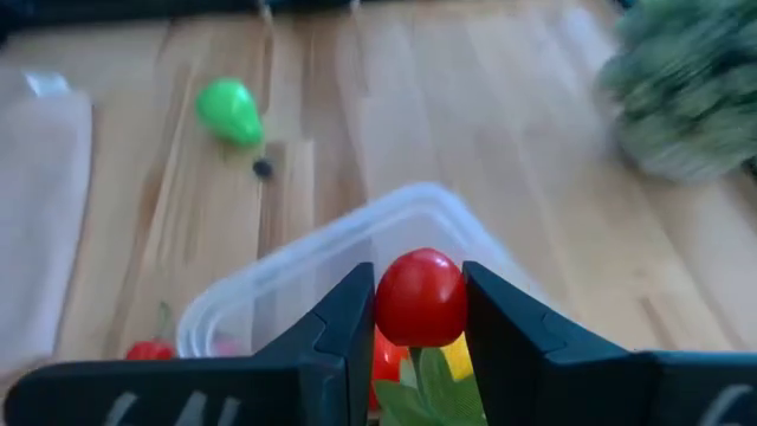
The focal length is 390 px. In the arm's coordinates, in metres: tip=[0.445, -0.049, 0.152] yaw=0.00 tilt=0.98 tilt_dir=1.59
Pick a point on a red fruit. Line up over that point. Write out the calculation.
Red fruit: pixel (148, 349)
Where the gripper would land: (421, 280)
Error right in the image ≈ -0.162 m
Error up in the image ≈ 0.020 m (measured parallel to the ground, though from here the point appears below the landing spot)
Image right, in the arm's axes = (cos(yaw), sin(yaw)) = (cos(0.00), sin(0.00)) = (1.000, 0.000)
Image up, in the arm's axes = (-sin(yaw), cos(yaw)) = (0.000, 1.000)
Move = error right × image right + error up × image up = -0.162 × (1.000, 0.000) + 0.020 × (0.000, 1.000) = (-0.162, 0.020) m
New position = tip + move = (0.445, -0.049) + (-0.162, 0.020) = (0.283, -0.029) m
Distance to move = √((-0.162)² + 0.020²) = 0.163 m
Lined up before moving (within 0.02 m)? 0.163 ≥ 0.02, so no
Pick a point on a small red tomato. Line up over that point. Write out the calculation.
Small red tomato: pixel (421, 299)
Where the gripper would land: (421, 280)
Error right in the image ≈ -0.001 m
Error up in the image ≈ -0.011 m
Image right, in the arm's axes = (cos(yaw), sin(yaw)) = (cos(0.00), sin(0.00)) = (1.000, 0.000)
Image up, in the arm's axes = (-sin(yaw), cos(yaw)) = (0.000, 1.000)
Move = error right × image right + error up × image up = -0.001 × (1.000, 0.000) + (-0.011) × (0.000, 1.000) = (-0.001, -0.011) m
New position = tip + move = (0.445, -0.049) + (-0.001, -0.011) = (0.444, -0.060) m
Distance to move = √((-0.001)² + (-0.011)²) = 0.011 m
Lined up before moving (within 0.02 m)? 0.011 < 0.02, so yes
